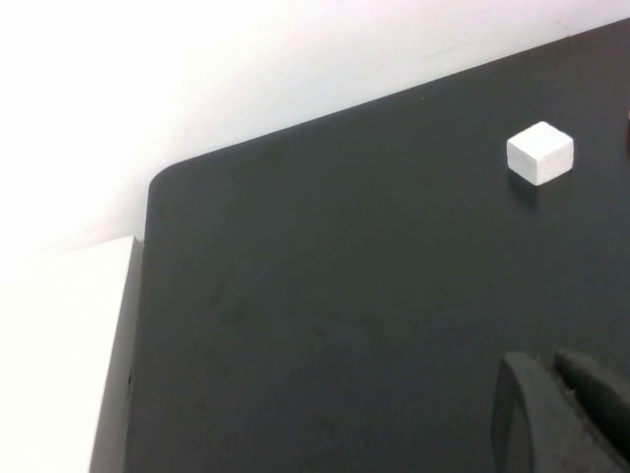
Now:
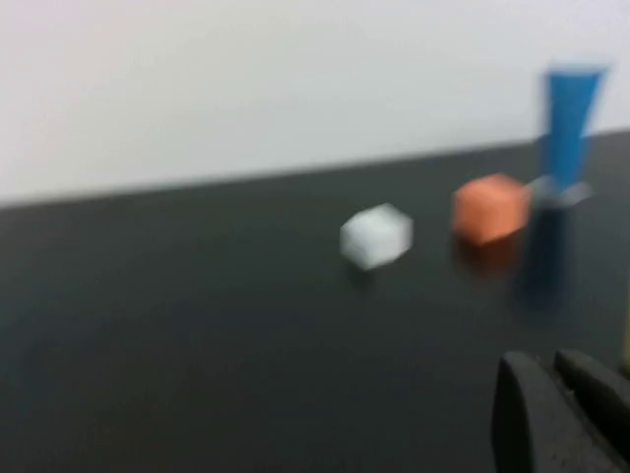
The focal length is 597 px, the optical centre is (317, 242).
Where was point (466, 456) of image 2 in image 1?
out of view
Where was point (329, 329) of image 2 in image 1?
[505, 258]
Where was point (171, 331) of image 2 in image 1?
[355, 272]
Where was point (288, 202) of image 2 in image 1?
[443, 117]
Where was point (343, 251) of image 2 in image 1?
[509, 165]
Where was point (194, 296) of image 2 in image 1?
[368, 234]
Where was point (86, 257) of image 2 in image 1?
[265, 204]
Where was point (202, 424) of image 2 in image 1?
[399, 362]
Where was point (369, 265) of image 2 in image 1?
[539, 180]
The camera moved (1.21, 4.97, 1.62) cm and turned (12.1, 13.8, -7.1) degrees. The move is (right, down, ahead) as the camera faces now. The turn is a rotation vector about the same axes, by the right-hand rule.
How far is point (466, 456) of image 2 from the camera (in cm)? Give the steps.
Same point in image 1: out of view, so can't triangulate
Depth: about 30.6 cm
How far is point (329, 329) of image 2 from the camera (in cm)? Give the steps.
Same point in image 1: (505, 258)
Lens distortion: small
With the camera's turn undone = (505, 258) rotated by (-12.1, -13.8, 7.1) degrees = (348, 398)
Parallax in y = 398 - 329 = 69 px
Pixels from centre = 398 - 242 = 156 px
Depth = (focal length * move down - pixels from centre * move ahead) / parallax = (597 * 4.97 - 156 * 1.62) / 69 = (2967.09 - 252.72) / 69 = 2714.37 / 69 = 39.3 cm
